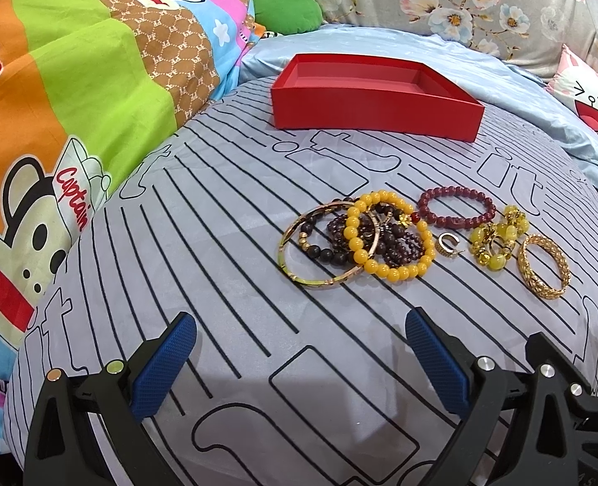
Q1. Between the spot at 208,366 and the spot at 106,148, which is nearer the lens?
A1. the spot at 208,366

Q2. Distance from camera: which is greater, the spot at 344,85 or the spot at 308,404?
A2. the spot at 344,85

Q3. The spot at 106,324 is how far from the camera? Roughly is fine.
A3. around 13cm

